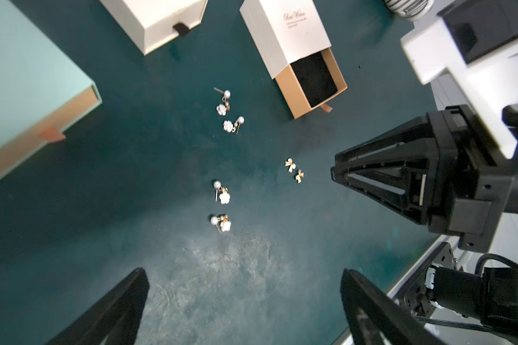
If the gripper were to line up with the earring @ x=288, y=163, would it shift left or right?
right
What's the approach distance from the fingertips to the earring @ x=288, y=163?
6.8 inches
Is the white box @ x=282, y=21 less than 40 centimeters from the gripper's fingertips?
yes
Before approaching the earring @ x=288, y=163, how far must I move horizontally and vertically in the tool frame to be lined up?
2.2 inches right, 0.9 inches down
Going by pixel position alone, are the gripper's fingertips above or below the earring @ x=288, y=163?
below
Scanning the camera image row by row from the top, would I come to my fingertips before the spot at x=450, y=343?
yes
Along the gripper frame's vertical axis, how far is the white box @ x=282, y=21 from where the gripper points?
5.0 inches up
